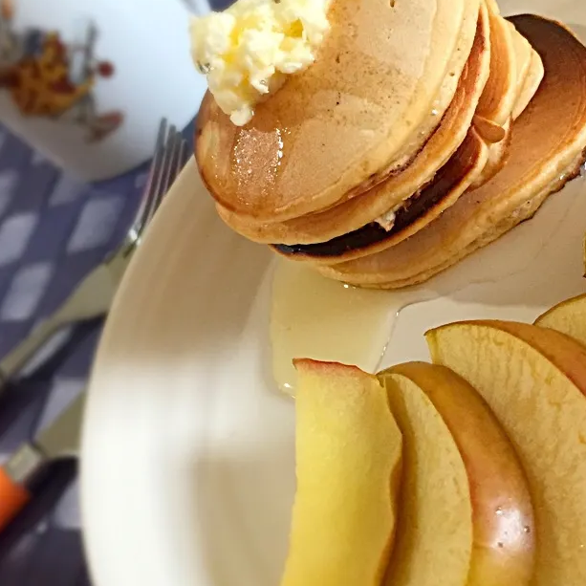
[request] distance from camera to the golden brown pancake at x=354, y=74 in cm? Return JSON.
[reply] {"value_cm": 26.0}
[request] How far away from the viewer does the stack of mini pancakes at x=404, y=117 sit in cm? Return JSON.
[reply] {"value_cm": 25.5}
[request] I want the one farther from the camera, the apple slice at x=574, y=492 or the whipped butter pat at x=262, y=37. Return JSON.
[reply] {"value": "whipped butter pat"}
